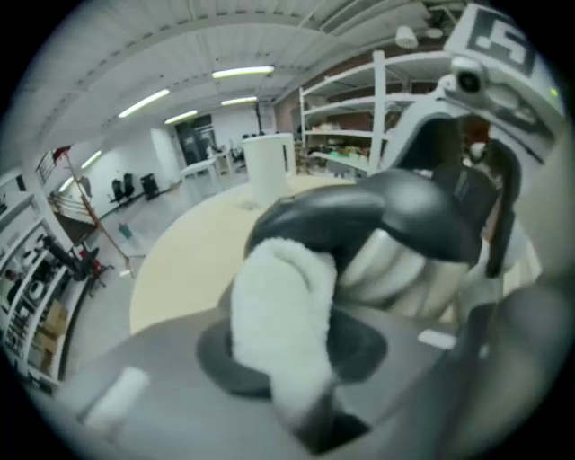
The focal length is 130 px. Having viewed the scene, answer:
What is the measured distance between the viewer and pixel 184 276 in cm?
29.4

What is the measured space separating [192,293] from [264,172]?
41.4 cm

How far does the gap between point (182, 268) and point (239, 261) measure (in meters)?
0.172

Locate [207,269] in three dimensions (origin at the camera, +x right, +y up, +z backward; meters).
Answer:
(-0.214, -0.103, -0.313)

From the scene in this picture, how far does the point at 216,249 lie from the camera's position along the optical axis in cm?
36.7

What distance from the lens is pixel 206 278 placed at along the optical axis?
0.292 meters

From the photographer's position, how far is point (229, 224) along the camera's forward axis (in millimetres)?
457

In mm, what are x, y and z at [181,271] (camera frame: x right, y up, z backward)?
(-294, -116, -304)

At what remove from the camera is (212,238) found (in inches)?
15.96

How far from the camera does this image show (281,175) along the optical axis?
47.8cm

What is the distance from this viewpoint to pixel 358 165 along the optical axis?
1.547m

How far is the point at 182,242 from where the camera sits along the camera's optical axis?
15.61 inches

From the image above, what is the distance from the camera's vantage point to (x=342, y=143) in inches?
86.81

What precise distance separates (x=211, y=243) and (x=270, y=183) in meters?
0.285

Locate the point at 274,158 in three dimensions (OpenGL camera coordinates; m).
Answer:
(-0.051, 0.241, -0.425)

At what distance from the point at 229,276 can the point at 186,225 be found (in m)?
0.345

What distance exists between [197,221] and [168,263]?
8.38 inches

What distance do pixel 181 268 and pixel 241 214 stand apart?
0.915 ft
